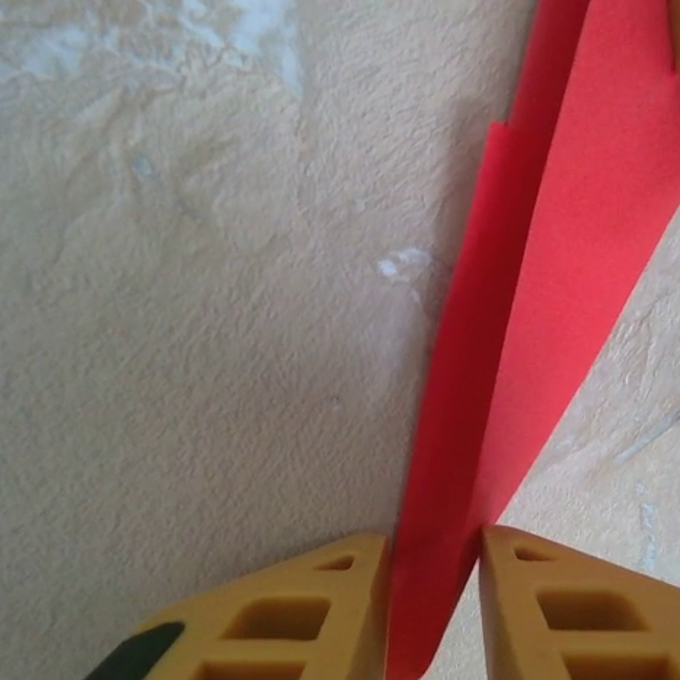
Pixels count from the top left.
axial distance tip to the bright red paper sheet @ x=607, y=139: 1 inch
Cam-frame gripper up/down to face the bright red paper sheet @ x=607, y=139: up
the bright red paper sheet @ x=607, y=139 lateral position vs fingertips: right 1 inch
